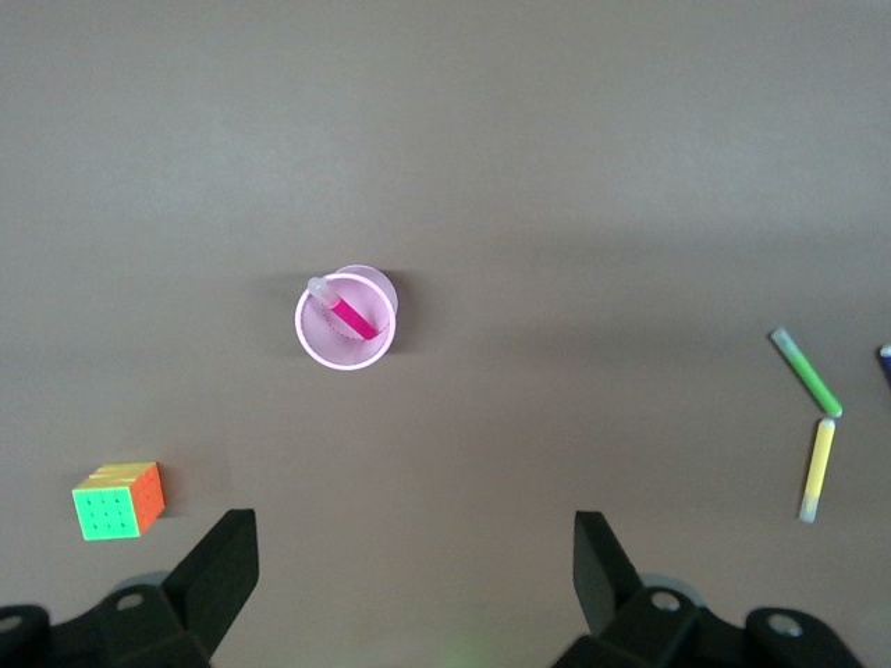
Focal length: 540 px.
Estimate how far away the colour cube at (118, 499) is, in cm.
60.3
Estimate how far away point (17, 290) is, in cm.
56.5
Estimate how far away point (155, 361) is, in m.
0.590
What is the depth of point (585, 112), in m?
0.543
